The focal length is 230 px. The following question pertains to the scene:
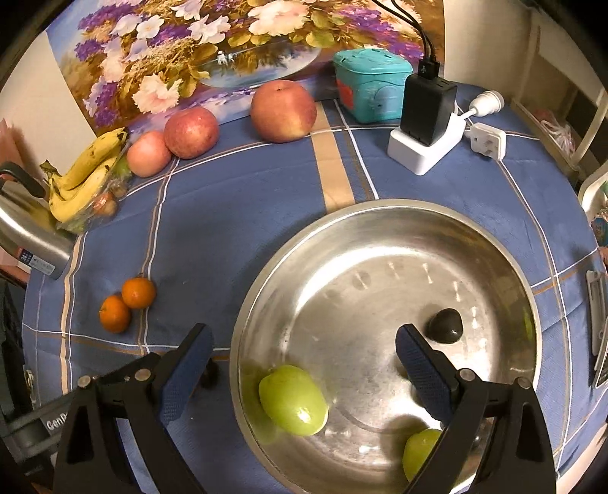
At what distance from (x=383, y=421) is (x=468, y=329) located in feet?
0.32

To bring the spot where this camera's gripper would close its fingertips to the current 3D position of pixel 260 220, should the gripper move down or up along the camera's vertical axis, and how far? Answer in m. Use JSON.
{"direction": "up", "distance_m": 0.073}

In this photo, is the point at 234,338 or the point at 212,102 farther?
the point at 212,102

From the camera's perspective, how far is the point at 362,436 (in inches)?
5.15

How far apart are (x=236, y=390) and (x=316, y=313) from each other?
3.19 inches

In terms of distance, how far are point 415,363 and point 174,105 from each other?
403 mm

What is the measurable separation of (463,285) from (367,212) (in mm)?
101

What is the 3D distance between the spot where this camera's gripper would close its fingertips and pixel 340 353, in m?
0.05

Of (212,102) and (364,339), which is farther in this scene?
(212,102)

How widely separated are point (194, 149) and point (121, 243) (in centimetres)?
15.8

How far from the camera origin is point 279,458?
0.365 feet

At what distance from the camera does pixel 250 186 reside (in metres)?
0.23

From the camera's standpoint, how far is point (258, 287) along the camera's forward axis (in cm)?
15.4

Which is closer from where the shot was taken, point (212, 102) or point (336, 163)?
point (336, 163)

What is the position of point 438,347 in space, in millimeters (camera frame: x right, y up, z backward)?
(103, -66, -147)

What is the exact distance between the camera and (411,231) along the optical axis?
6.63 inches

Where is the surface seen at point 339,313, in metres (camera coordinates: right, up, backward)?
(0.027, -0.039, -0.170)

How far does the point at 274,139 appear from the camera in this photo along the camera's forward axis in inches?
9.42

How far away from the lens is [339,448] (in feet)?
0.42

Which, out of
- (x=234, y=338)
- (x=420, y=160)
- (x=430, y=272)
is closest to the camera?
(x=234, y=338)

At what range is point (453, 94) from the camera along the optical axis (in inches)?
5.32

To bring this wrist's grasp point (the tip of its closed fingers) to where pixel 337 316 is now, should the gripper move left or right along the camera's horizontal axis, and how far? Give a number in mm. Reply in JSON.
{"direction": "right", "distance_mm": 24}

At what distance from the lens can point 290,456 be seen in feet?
0.38

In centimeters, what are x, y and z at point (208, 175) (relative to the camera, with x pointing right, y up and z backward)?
(-11.3, 10.2, -24.9)

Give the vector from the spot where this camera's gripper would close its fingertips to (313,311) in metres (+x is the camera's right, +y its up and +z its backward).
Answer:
(0.006, -0.001, -0.043)

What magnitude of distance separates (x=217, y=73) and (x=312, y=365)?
1.188 feet

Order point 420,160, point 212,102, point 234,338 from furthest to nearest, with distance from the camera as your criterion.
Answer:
point 212,102 > point 420,160 > point 234,338
